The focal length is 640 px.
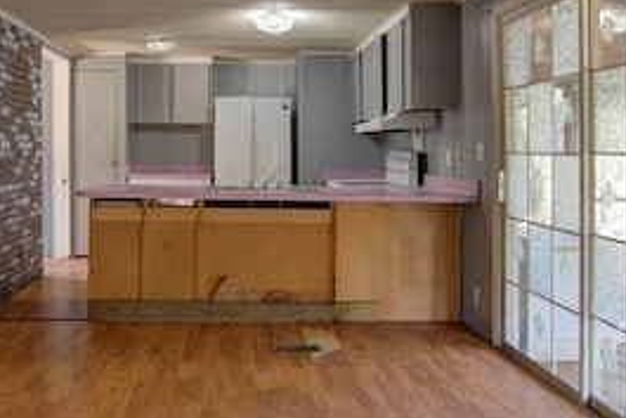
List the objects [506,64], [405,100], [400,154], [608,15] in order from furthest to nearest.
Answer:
[400,154], [405,100], [506,64], [608,15]

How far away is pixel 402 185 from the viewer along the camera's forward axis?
6164mm

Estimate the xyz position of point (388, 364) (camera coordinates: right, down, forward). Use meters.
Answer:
(0.40, 0.87, 3.95)

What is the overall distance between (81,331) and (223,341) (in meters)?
0.98

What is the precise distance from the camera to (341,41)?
6485 millimetres

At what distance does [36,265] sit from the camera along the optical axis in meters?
5.76

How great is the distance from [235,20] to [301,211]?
1786mm

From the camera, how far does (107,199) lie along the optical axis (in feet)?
15.2

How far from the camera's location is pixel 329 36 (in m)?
6.22

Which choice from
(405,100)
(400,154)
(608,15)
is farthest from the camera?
(400,154)

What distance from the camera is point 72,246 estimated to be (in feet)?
22.8

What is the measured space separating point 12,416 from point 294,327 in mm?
2132

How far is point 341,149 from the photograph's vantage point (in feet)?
23.7

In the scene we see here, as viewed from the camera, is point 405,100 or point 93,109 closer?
point 405,100

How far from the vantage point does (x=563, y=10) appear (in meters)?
3.49

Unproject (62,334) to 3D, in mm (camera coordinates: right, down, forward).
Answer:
(-1689, 827, 4223)

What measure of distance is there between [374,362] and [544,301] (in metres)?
1.00

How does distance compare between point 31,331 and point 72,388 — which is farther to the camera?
point 31,331

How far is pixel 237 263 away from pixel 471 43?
7.40 feet

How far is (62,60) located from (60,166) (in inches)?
46.9

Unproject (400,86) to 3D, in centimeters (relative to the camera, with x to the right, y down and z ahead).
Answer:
(65, -97, 508)

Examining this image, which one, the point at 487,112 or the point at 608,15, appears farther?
the point at 487,112

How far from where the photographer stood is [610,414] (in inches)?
129
